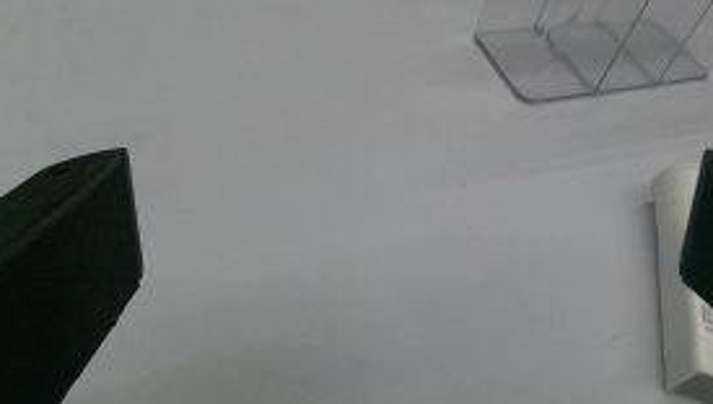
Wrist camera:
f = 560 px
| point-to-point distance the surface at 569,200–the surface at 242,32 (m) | 0.174 |
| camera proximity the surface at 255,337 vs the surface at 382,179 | surface at 255,337 |
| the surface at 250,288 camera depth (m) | 0.191 |
